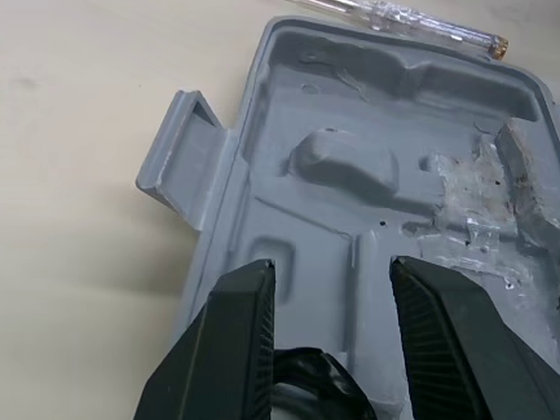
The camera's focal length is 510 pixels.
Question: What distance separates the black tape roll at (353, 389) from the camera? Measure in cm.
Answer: Maybe 11.3cm.

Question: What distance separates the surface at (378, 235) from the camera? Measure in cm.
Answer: Maybe 15.3cm.

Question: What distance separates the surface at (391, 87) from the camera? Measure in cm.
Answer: Maybe 20.8cm.

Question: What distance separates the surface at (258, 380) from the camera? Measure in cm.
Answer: Maybe 6.4cm.

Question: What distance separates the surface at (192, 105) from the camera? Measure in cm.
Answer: Maybe 15.0cm.

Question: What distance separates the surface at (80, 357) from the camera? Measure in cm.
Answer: Maybe 12.6cm.

